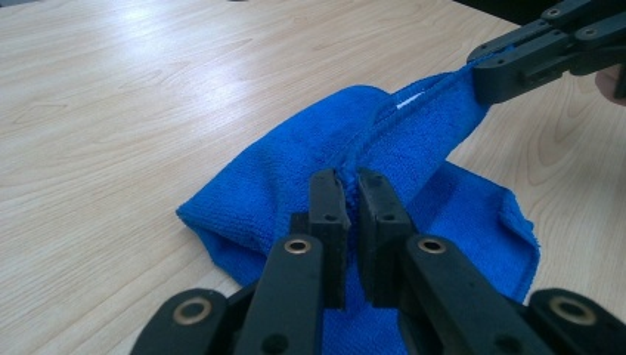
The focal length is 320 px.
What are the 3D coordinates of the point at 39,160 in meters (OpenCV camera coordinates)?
(-0.164, -0.010, 0.191)

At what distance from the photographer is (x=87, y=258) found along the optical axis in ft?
0.508

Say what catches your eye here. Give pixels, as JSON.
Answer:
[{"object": "blue cloth", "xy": [296, 178]}]

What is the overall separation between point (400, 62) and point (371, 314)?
0.853ft

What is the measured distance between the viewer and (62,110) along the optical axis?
222mm

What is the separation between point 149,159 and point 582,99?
39.3 cm

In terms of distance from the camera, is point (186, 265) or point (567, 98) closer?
point (186, 265)

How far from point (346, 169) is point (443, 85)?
0.251 ft

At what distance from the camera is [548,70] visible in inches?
5.85

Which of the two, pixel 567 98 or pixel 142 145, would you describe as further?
pixel 567 98

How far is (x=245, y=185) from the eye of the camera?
0.160 m

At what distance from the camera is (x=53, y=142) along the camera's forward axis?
0.202 meters

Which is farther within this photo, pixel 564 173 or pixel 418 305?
pixel 564 173

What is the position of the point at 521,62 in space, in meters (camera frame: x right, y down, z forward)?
(0.098, -0.053, 0.148)

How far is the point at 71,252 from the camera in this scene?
0.156m

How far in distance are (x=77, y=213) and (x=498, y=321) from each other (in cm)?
19.6

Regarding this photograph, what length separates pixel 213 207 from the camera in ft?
0.493

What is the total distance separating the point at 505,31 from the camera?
40.8cm
